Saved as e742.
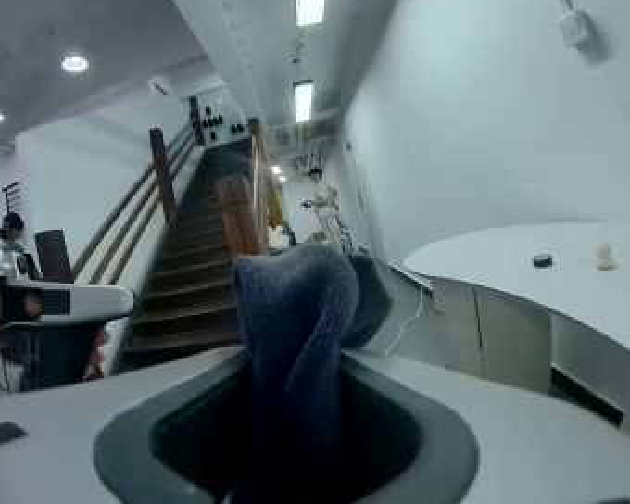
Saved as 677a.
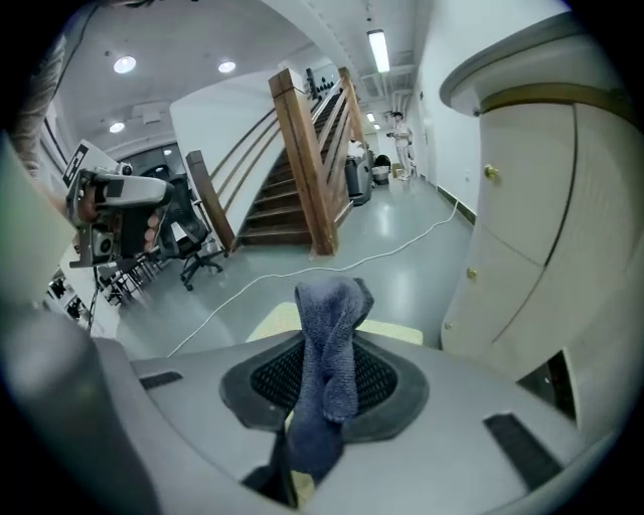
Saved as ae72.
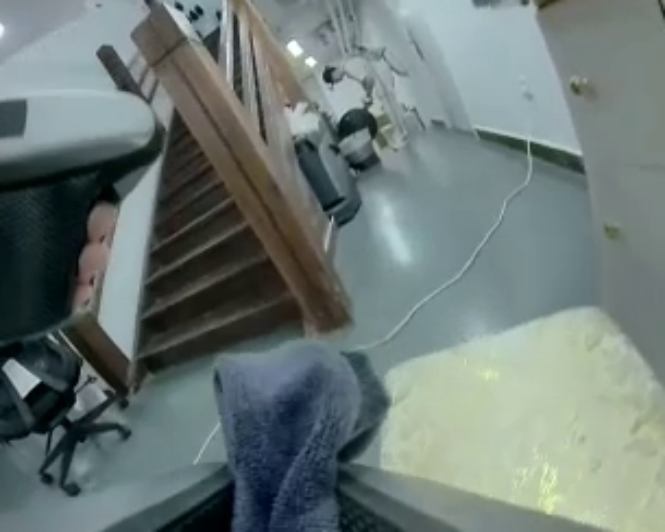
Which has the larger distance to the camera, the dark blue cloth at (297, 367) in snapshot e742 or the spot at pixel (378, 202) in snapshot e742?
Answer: the spot at pixel (378, 202) in snapshot e742
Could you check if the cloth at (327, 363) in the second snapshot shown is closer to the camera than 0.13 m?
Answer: yes
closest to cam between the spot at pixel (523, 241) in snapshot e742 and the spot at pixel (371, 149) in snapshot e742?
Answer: the spot at pixel (523, 241) in snapshot e742
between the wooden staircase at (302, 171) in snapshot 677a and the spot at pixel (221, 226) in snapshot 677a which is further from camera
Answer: the spot at pixel (221, 226) in snapshot 677a
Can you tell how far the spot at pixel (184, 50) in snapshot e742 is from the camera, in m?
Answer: 4.2 m
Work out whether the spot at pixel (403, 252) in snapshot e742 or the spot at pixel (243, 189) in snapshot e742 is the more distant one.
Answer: the spot at pixel (403, 252) in snapshot e742
